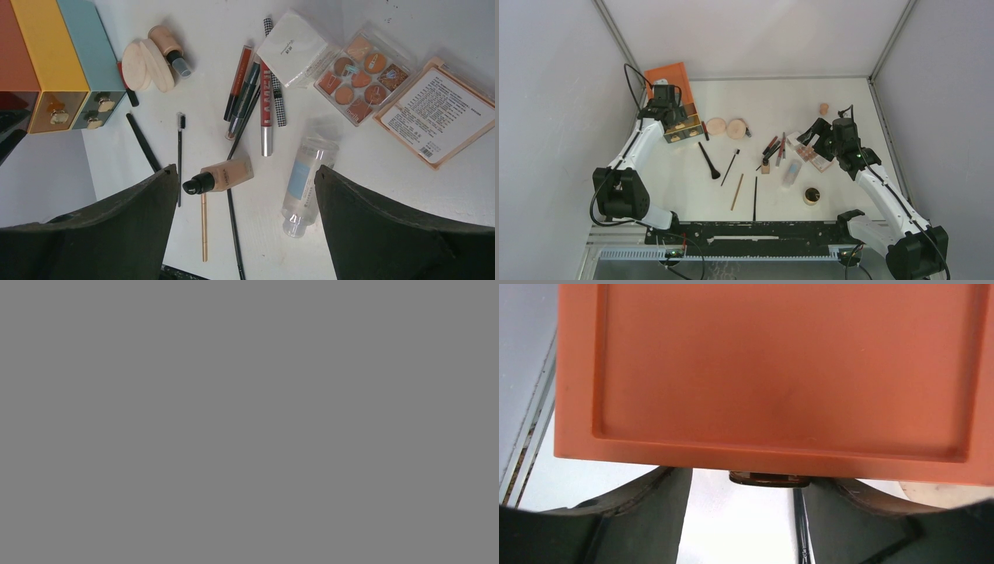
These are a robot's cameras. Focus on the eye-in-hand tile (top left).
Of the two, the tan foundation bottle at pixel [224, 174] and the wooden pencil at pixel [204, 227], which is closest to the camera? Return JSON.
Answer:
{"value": "tan foundation bottle"}
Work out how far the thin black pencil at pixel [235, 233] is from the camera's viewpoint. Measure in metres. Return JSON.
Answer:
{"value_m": 0.388}
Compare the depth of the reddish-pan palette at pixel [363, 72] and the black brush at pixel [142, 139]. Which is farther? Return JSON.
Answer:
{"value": "black brush"}
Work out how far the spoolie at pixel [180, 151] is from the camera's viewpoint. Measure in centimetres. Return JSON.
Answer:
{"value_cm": 44.3}
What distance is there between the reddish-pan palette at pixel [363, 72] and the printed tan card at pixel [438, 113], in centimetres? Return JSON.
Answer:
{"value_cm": 7.2}
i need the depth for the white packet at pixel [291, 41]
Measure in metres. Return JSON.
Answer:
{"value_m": 0.238}
